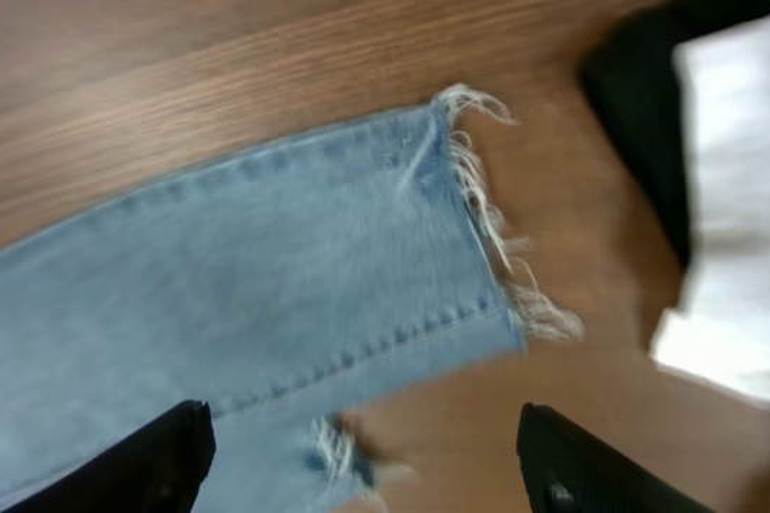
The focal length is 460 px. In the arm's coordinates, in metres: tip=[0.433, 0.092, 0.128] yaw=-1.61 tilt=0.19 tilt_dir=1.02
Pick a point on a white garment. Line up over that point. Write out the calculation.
White garment: at (742, 337)
Spot straight below the gripper: (414, 236)
Error right in the picture ~ 0.139 m
Error up in the picture ~ -0.031 m
Picture right, in the arm's axes = (cos(yaw), sin(yaw)) = (cos(-1.61), sin(-1.61)) = (-0.039, -0.999)
Picture up, in the arm's axes = (-sin(yaw), cos(yaw)) = (0.999, -0.039)
Move = error right * picture right + error up * picture up = 0.139 * (-0.039, -0.999) + (-0.031) * (0.999, -0.039) = (-0.036, -0.138) m
New position = tip + move = (0.433, 0.092) + (-0.036, -0.138) = (0.397, -0.046) m
Length of the move = sqrt((-0.036)**2 + (-0.138)**2) = 0.143 m
Lined up before the move (within 0.02 m)? 0.143 >= 0.02, so no
